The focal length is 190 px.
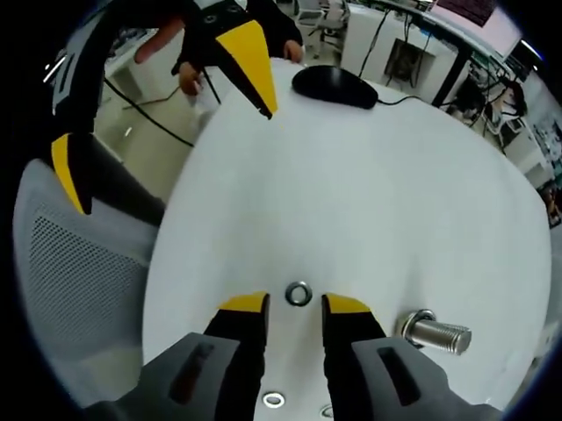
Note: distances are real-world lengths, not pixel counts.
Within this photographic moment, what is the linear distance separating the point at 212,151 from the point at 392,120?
0.22m

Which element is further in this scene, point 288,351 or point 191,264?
point 191,264

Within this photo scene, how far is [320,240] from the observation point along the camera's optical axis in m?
0.14

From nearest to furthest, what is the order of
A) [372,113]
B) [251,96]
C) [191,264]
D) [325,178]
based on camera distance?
[251,96]
[191,264]
[325,178]
[372,113]

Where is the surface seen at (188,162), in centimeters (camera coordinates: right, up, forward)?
(-10.5, 5.5, 17.2)

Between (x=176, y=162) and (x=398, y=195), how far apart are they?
1.28 m

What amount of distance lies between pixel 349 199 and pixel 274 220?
0.07 meters

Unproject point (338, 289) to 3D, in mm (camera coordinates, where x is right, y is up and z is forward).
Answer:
(38, -56, 127)

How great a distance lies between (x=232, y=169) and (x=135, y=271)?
14.3 centimetres

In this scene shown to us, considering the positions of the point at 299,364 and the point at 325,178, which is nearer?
the point at 299,364

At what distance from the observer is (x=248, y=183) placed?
0.522 feet

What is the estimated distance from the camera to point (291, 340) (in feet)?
0.38

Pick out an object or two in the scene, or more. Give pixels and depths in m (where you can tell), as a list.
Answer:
- mouse [333, 84]: 0.178 m
- upright bolt [435, 334]

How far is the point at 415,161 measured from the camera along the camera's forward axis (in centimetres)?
16.6

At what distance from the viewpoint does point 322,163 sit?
0.16 m

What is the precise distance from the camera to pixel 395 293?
0.12 m

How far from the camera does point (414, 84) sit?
1130mm

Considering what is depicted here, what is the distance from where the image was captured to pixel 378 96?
0.607ft
